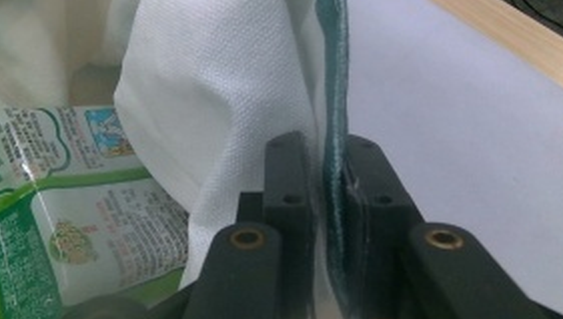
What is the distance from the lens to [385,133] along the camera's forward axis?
264 mm

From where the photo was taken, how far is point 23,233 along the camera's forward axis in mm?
183

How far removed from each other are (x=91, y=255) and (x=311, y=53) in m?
0.135

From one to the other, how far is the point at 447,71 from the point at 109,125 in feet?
0.699

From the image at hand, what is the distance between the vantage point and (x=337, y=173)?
91 millimetres

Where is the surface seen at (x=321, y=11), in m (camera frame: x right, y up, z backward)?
(0.009, 0.033, -0.097)

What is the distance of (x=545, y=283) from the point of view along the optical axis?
0.738ft

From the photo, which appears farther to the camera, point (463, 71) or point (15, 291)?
point (463, 71)

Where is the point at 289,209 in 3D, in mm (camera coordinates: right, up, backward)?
(1, -9, -77)

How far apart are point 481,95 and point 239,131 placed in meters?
0.224

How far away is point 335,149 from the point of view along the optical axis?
94mm

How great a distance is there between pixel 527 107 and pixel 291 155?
0.788 ft

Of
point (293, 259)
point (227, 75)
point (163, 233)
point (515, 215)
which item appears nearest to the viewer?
point (293, 259)

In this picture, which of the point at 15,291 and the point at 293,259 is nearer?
the point at 293,259

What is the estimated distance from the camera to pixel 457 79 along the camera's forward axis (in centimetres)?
28.3

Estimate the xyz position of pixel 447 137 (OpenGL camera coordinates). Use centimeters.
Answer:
(10.1, 1.4, -26.3)

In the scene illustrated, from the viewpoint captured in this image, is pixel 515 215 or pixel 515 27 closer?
pixel 515 215

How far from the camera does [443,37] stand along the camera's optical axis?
0.301 meters

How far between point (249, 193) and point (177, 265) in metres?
0.128

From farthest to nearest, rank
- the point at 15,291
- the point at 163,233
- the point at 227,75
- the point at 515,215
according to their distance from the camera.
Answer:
the point at 515,215 → the point at 163,233 → the point at 15,291 → the point at 227,75

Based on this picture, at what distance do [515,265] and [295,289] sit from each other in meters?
0.194

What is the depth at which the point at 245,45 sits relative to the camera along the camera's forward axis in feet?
0.331

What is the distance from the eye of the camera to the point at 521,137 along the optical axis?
10.40 inches
